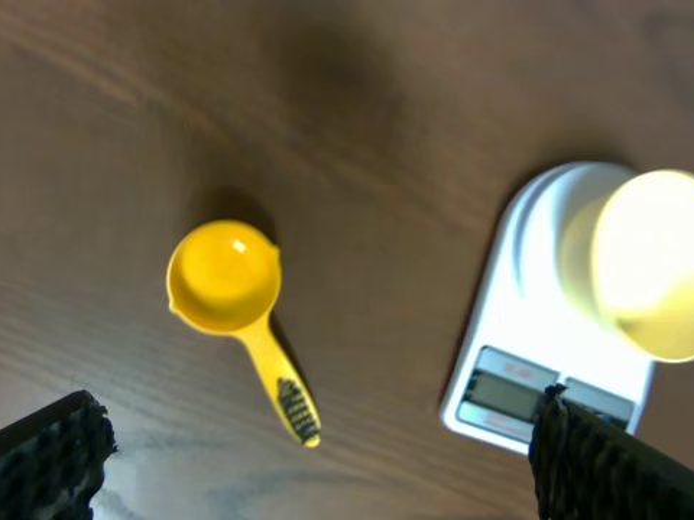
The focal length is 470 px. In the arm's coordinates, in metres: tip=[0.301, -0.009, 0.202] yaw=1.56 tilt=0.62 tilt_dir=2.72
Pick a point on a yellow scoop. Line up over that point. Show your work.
Yellow scoop: pixel (223, 269)
Going straight down, the gripper lands at: (231, 348)
Error right in the picture ≈ -0.008 m
Error up in the picture ≈ 0.048 m
Picture right, in the arm's axes = (cos(yaw), sin(yaw)) = (cos(1.56), sin(1.56)) = (0.011, 1.000)
Picture up, in the arm's axes = (-sin(yaw), cos(yaw)) = (-1.000, 0.011)
Move = error right × picture right + error up × picture up = -0.008 × (0.011, 1.000) + 0.048 × (-1.000, 0.011) = (-0.048, -0.007) m
Target = tip + move = (0.301, -0.009) + (-0.048, -0.007) = (0.253, -0.016) m
Length of the move = √((-0.048)² + (-0.007)²) = 0.049 m
Lined up before the move (within 0.02 m)? 0.049 ≥ 0.02, so no
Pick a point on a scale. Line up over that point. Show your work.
Scale: pixel (534, 347)
Going straight down, the gripper lands at: (231, 348)
Error right in the picture ≈ 0.206 m
Error up in the picture ≈ -0.002 m
Picture right, in the arm's axes = (cos(yaw), sin(yaw)) = (cos(1.56), sin(1.56)) = (0.011, 1.000)
Picture up, in the arm's axes = (-sin(yaw), cos(yaw)) = (-1.000, 0.011)
Move = error right × picture right + error up × picture up = 0.206 × (0.011, 1.000) + (-0.002) × (-1.000, 0.011) = (0.004, 0.206) m
Target = tip + move = (0.301, -0.009) + (0.004, 0.206) = (0.305, 0.197) m
Length of the move = √(0.004² + 0.206²) = 0.206 m
Lined up before the move (within 0.02 m)? 0.206 ≥ 0.02, so no
